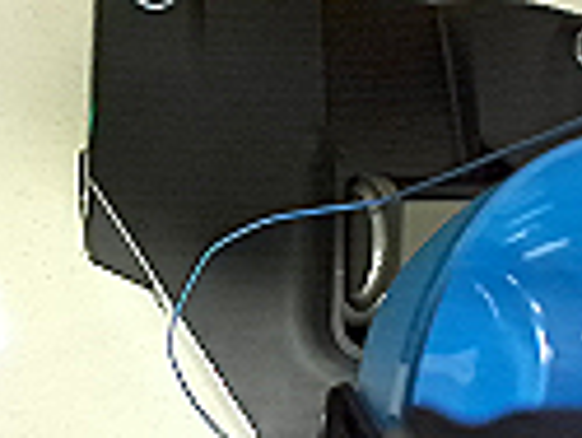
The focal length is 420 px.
- From this vantage point, how far off is the spot at column 342, row 198?
- 36.8 centimetres
- Next: depth of the spot at column 20, row 258 minus depth of the spot at column 575, row 398.
- 44.2 centimetres
- does the camera sit more than 10 centimetres from the blue bowl at pixel column 551, row 291
- yes
- Does the spot at column 44, row 146 sit beyond the 30 centimetres mark from the camera?
- yes
- How far from the camera would you say the spot at column 286, row 319 is?
- 38.5 centimetres
- How far is the spot at column 197, row 62 from me, looking through this camera?
- 41.1 centimetres
- Depth estimate for the spot at column 155, row 281, please.
- 36.2 centimetres
- What's the spatial distance between the blue bowl at pixel column 551, row 291 and the spot at column 575, row 398?
- 4.8 centimetres
